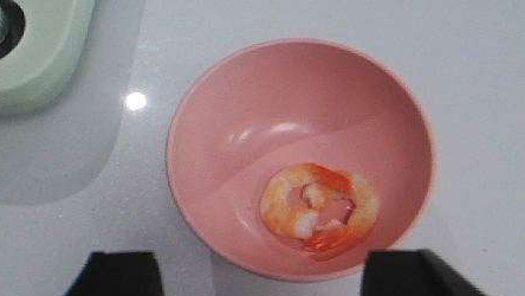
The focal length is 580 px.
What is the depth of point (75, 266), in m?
0.329
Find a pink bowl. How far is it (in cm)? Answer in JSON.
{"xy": [284, 103], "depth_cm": 34.2}
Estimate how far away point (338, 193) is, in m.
0.324
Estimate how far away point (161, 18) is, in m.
0.410
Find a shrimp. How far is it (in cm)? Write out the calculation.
Pixel: (290, 222)
Edges: (272, 231), (324, 167)
Span in the image = √((324 − 272)² + (231 − 167)²) = 82 px
Physical span ≈ 4.7 cm
Depth = focal length × physical span / span in the image = 580 × 4.7 / 82 = 33.2 cm
